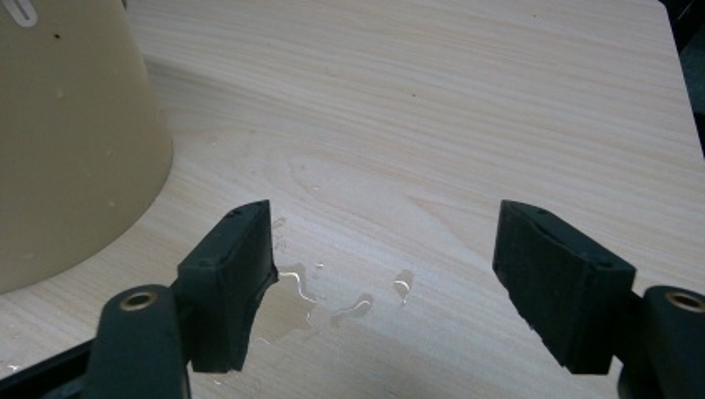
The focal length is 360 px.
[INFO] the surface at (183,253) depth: 6.4 inches
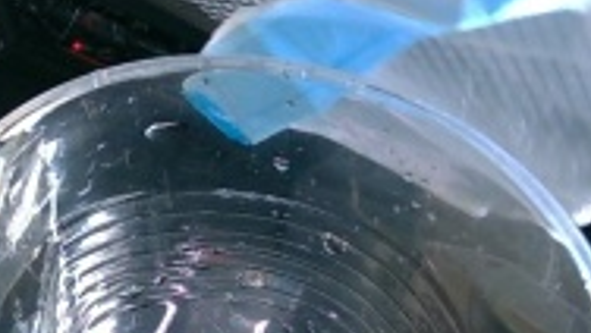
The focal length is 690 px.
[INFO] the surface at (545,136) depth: 6.2 inches
